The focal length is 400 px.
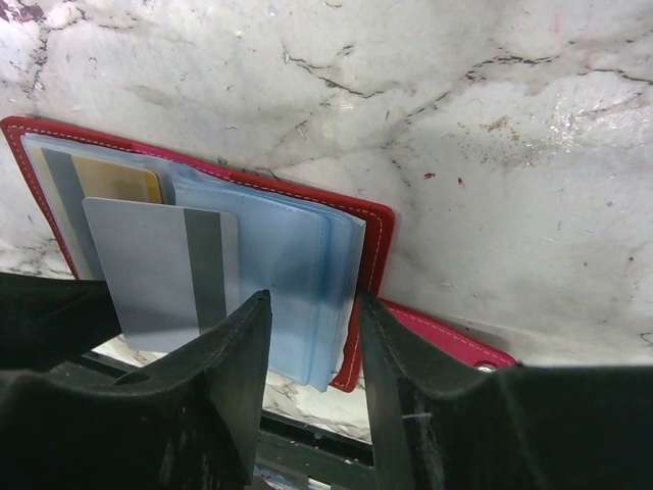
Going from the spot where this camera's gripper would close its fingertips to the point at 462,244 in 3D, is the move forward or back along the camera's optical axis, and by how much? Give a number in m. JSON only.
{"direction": "back", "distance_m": 0.021}

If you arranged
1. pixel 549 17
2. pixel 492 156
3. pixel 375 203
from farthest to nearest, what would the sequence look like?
1. pixel 375 203
2. pixel 492 156
3. pixel 549 17

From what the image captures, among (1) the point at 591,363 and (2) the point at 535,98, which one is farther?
(1) the point at 591,363

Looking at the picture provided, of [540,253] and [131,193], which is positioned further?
[131,193]

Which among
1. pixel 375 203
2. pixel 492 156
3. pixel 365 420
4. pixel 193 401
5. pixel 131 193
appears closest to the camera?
pixel 193 401

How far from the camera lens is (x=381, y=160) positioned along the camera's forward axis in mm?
121

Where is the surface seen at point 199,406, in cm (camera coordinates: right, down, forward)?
(-2.2, 2.7, 6.8)

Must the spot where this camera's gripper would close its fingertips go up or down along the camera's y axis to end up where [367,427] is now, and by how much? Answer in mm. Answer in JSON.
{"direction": "down", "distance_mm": 76}

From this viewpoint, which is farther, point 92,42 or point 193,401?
point 92,42

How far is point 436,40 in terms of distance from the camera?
0.097m

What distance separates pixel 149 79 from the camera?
13.2 centimetres

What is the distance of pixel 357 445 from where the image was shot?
0.237 metres

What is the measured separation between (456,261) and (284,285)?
0.063 m

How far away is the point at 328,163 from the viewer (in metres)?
0.128

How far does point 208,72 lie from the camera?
4.85 inches

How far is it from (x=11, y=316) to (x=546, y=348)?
201 millimetres

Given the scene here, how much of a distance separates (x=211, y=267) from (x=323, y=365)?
0.064 m

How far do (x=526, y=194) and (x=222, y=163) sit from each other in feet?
0.326

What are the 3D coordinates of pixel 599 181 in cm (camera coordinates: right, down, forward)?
(7.0, -1.7, 10.3)

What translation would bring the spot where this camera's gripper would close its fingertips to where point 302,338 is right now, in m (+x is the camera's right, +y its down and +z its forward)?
(-0.005, 0.018, 0.016)

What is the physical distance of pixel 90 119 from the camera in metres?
0.151

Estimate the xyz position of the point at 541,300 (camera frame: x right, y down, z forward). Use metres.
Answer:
(0.069, 0.017, 0.130)

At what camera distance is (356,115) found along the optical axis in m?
0.115

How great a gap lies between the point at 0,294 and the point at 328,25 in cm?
15.1

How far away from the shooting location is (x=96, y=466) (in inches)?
1.74

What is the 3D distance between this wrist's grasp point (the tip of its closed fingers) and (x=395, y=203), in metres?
0.048
